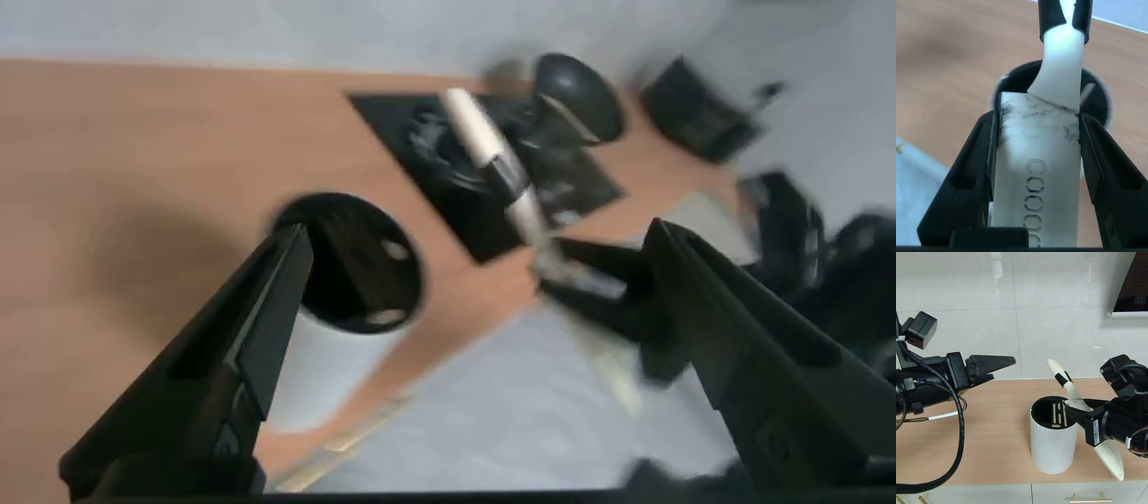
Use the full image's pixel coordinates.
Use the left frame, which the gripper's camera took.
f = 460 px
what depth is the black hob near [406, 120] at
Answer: 82.1 centimeters
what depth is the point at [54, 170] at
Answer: 43.7 centimeters
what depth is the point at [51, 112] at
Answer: 46.8 centimeters
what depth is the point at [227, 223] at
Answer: 50.8 centimeters
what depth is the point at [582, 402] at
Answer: 187.1 centimeters
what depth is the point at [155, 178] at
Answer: 49.1 centimeters
